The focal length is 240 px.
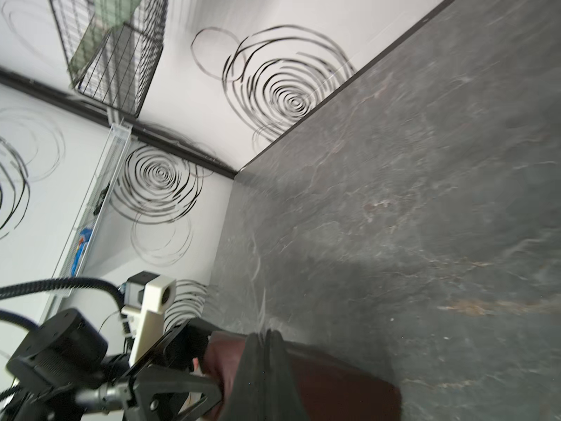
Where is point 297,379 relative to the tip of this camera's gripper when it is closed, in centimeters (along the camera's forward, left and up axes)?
(10.2, -2.0, -8.0)

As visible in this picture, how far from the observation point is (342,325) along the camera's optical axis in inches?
11.35

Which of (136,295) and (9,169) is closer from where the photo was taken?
(136,295)

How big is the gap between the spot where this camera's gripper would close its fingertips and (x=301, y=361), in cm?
14.5

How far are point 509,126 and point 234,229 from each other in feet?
1.995

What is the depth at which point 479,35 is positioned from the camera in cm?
25.7

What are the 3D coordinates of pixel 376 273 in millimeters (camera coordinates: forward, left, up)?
(274, -106, -66)

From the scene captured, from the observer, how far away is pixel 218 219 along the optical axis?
0.864 m

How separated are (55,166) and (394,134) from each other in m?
0.860

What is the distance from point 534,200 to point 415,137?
0.409 ft

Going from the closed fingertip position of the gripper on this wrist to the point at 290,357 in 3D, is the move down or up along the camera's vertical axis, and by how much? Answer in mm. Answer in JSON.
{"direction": "down", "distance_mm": 75}

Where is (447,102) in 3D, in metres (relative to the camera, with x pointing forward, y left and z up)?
(0.264, -0.176, 0.107)

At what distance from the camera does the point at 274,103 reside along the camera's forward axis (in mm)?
576

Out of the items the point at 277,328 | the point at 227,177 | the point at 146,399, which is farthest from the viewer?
the point at 227,177

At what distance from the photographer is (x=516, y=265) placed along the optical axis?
183mm

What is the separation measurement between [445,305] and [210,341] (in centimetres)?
22.7

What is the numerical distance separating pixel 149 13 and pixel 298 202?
1.322 feet

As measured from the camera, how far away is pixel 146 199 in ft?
2.474

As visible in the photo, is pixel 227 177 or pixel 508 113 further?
pixel 227 177

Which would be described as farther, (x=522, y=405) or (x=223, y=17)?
(x=223, y=17)

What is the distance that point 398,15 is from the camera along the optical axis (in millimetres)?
361

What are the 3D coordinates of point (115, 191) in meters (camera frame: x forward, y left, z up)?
(0.711, 0.528, 0.057)

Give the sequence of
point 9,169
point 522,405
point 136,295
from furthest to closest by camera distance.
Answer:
1. point 9,169
2. point 136,295
3. point 522,405

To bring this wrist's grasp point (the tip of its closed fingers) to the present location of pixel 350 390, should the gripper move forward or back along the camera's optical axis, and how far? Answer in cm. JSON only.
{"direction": "forward", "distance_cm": 10.9}

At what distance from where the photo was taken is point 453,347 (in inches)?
7.80

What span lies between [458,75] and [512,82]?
5.4cm

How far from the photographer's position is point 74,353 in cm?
23.5
